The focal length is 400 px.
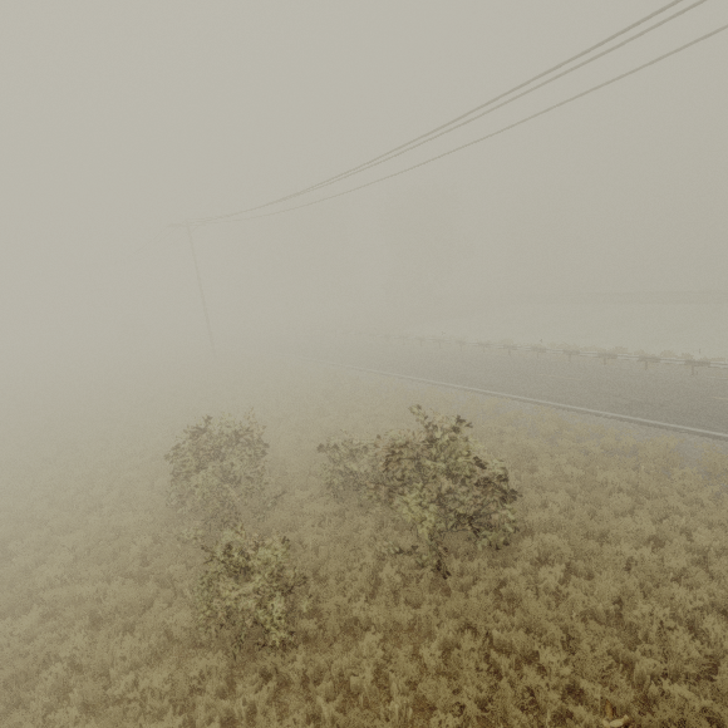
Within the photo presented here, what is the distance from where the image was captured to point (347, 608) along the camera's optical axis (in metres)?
8.32

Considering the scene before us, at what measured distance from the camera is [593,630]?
24.0 ft

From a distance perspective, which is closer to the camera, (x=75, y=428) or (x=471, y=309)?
(x=75, y=428)

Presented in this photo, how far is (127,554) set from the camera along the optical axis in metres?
10.5

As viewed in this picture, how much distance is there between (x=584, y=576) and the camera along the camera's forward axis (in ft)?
26.8

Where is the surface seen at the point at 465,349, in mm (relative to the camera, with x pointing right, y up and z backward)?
(7854, 1134, -31194)

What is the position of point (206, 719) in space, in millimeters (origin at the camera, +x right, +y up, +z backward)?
(-2620, -5915, -6690)

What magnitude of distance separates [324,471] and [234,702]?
5.88 m

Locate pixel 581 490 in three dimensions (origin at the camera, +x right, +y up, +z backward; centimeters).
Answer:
(634, -367, -1167)

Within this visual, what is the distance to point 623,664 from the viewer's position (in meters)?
6.99

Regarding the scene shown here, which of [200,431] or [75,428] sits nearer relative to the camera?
[200,431]

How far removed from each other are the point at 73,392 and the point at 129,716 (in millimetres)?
29913

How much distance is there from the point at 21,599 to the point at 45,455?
33.2 feet

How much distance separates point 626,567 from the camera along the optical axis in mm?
9054

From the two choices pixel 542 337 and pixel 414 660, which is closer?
pixel 414 660

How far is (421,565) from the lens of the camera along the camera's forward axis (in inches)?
366

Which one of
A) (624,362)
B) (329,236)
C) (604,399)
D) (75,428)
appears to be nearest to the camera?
(604,399)

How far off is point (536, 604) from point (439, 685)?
2388mm

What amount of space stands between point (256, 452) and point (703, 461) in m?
13.3

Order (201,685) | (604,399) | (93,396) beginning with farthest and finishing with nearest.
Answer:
(93,396) → (604,399) → (201,685)

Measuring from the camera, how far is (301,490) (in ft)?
44.9
